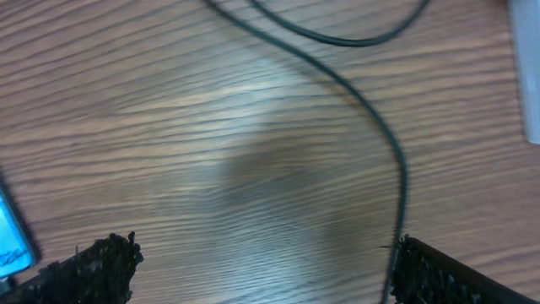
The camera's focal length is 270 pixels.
**Question:** What move in the gripper's own frame would carry the fingertips to the phone at [19, 252] (mm)? Tell me briefly.
**Answer:** 198 mm left, 92 mm down and 90 mm forward in the hand's frame.

